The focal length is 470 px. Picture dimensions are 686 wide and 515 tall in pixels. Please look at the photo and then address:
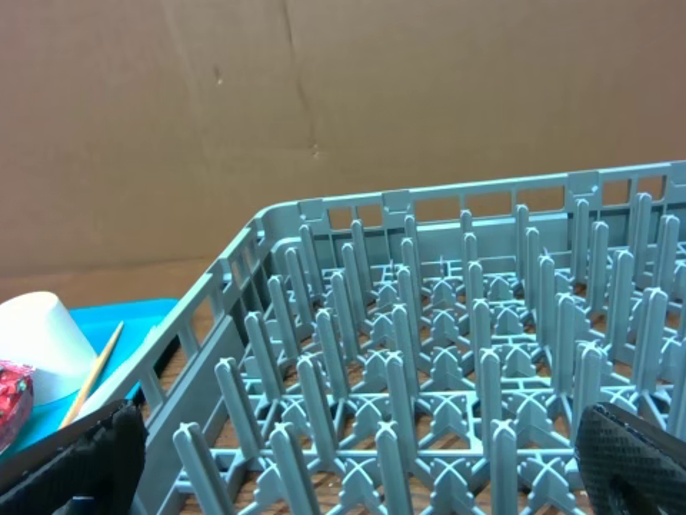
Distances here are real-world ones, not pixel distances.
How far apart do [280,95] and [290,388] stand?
14.11 inches

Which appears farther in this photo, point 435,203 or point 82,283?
point 82,283

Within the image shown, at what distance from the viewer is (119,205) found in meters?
0.669

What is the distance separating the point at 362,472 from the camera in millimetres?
258

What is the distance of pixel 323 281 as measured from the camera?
501 millimetres

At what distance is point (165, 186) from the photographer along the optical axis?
2.115 feet

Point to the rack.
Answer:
(479, 359)

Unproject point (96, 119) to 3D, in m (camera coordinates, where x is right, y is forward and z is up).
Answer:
(-0.324, 0.618, 0.182)

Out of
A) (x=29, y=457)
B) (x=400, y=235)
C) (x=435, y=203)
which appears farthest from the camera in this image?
(x=435, y=203)

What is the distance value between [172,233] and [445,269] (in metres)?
0.405

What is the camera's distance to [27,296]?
43.8cm

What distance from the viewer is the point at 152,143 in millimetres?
620

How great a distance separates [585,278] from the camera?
444mm

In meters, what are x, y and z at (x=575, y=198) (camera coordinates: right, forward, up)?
(0.225, 0.439, 0.058)

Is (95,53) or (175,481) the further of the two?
(95,53)

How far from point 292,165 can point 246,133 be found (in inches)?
2.72

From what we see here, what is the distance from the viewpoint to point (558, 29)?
0.488 m

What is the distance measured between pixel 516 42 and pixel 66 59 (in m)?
0.545
